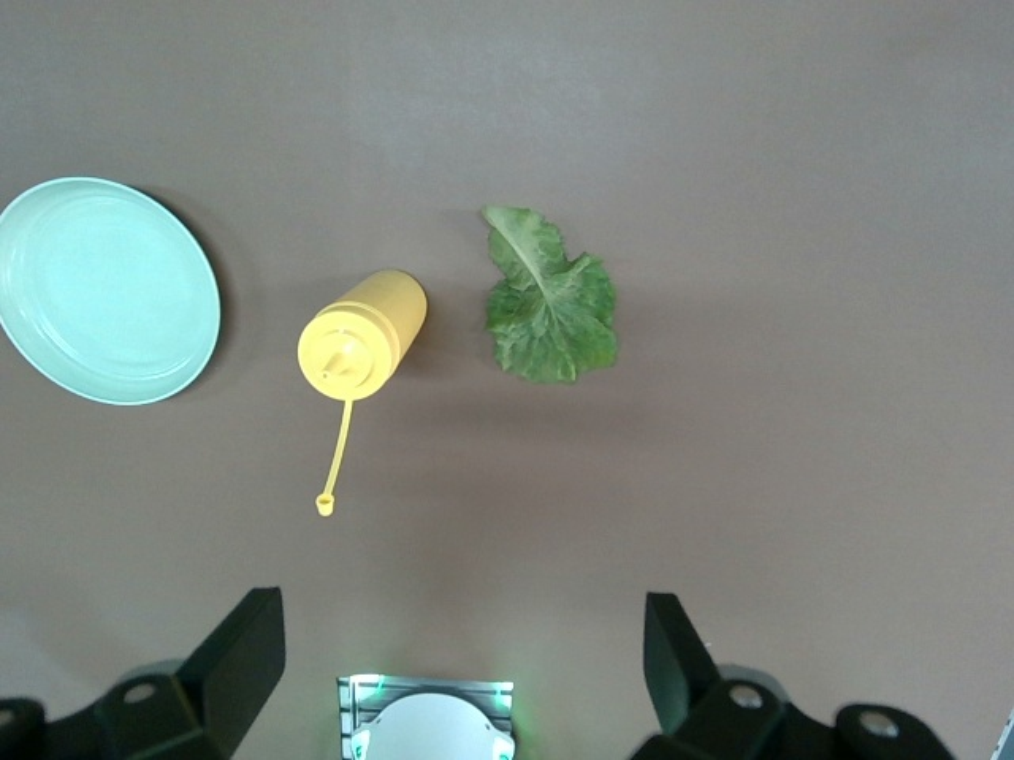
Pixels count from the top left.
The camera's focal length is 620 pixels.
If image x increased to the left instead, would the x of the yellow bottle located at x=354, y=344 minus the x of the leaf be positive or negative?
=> positive
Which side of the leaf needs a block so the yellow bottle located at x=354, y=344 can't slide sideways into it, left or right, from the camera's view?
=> left
